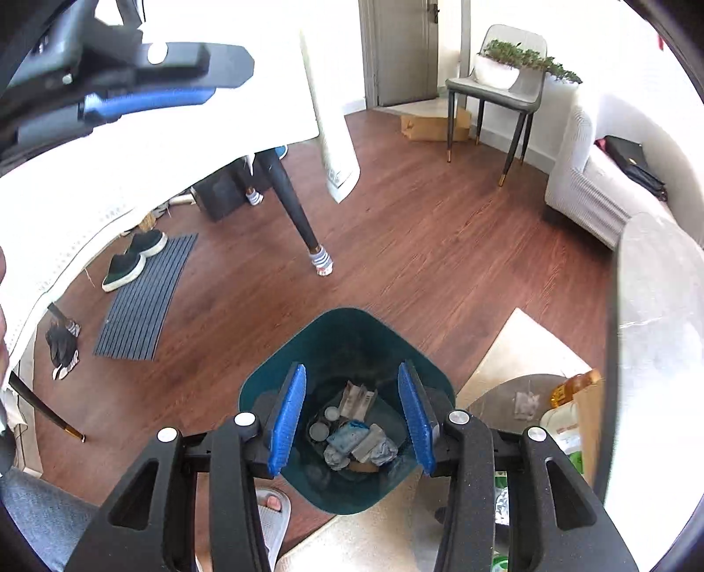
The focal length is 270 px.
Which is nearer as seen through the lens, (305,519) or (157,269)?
(305,519)

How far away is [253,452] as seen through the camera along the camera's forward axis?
2.53 inches

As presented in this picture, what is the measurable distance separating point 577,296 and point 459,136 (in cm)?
115.5

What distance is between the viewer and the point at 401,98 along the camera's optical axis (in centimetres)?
188.9

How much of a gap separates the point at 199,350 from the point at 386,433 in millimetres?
542

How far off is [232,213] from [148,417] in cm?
85.6

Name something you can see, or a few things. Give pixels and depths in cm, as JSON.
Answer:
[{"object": "wooden floor", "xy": [418, 229], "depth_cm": 87.8}, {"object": "pale rug", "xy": [528, 343], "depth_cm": 59.6}, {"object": "dark teal trash bin", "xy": [348, 352], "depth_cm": 47.7}, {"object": "white tablecloth", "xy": [154, 176], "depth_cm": 27.9}, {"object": "dark striped mat", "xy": [145, 299], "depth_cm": 79.2}]

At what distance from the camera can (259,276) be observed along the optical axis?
2.636ft

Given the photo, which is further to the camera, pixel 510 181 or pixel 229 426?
pixel 510 181

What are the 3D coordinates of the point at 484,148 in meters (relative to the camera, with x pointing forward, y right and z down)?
(1.298, 0.800, -0.892)

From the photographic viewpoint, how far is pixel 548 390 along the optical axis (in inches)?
15.67

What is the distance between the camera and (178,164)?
298 millimetres

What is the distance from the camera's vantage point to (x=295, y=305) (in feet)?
2.402

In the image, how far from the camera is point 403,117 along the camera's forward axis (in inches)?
55.35

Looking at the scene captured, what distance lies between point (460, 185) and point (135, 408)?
1.468m

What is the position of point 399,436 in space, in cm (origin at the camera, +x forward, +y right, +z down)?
(50.1, 10.0, 28.9)

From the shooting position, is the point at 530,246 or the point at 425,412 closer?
the point at 425,412

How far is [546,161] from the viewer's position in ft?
3.594
